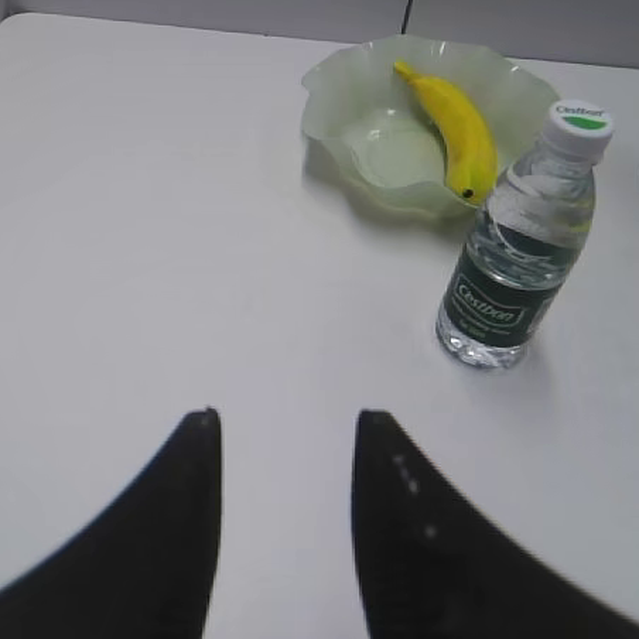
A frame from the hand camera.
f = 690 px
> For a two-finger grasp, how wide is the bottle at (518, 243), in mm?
57 millimeters
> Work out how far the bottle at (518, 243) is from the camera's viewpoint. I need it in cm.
36.4 centimeters
